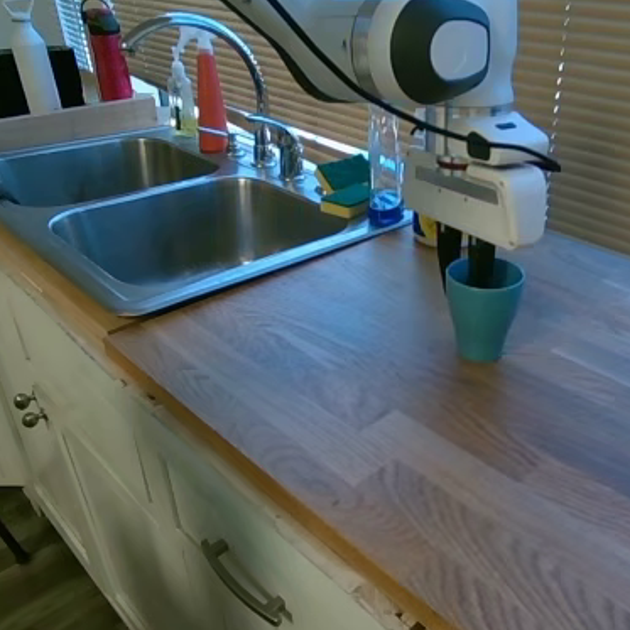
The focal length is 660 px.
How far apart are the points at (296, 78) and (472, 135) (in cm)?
17.0
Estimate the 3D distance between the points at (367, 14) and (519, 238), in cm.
22.7
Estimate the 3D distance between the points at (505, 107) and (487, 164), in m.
0.060
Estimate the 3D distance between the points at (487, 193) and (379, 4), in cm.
19.2
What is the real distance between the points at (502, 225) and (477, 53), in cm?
15.0
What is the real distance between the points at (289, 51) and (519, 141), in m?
0.216
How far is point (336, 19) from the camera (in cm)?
54.7
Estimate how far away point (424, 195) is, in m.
0.716
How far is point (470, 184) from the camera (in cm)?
64.6
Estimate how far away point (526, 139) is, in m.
0.586
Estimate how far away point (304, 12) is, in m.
0.565
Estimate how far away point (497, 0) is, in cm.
56.5
